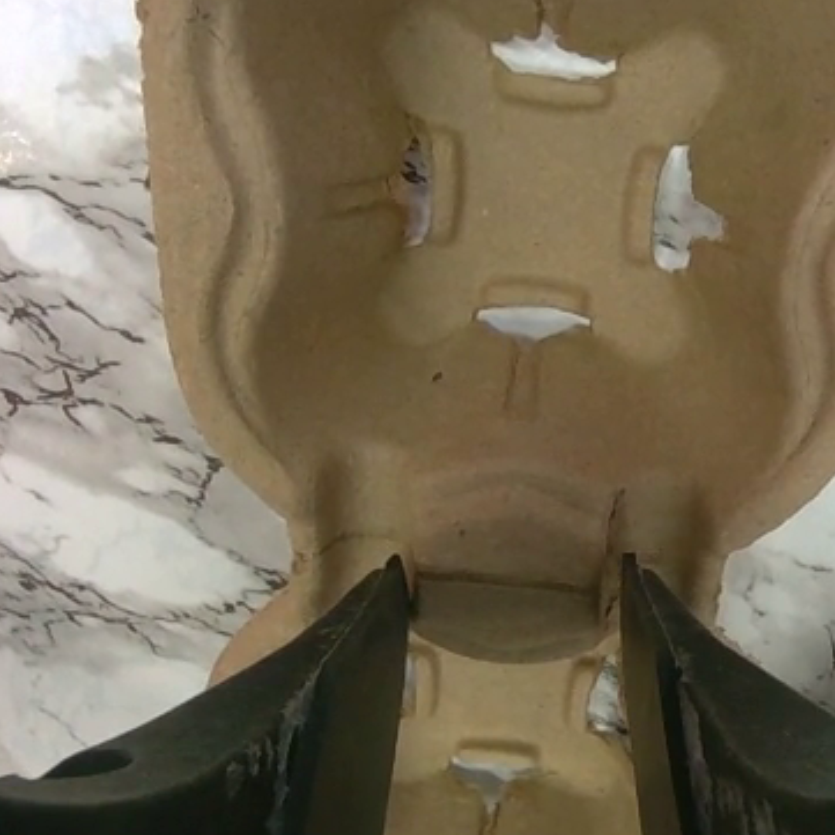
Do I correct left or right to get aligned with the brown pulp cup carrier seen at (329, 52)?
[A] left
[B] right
A

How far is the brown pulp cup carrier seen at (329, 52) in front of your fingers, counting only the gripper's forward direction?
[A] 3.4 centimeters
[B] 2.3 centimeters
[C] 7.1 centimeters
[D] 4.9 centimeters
D

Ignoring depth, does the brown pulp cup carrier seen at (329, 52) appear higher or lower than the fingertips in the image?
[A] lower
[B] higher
B

